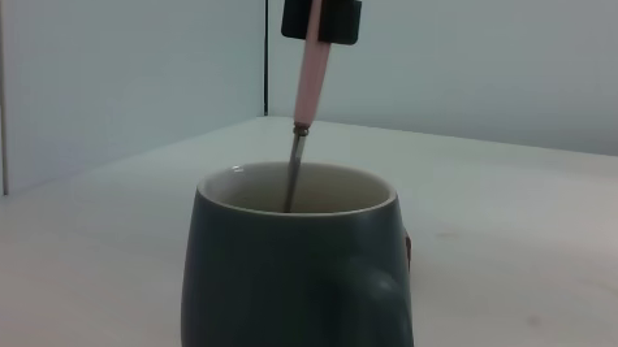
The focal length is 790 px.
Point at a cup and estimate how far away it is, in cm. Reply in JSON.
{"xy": [295, 298], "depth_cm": 26.7}
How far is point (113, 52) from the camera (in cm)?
71.7
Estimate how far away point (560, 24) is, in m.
0.804
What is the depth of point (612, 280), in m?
0.459
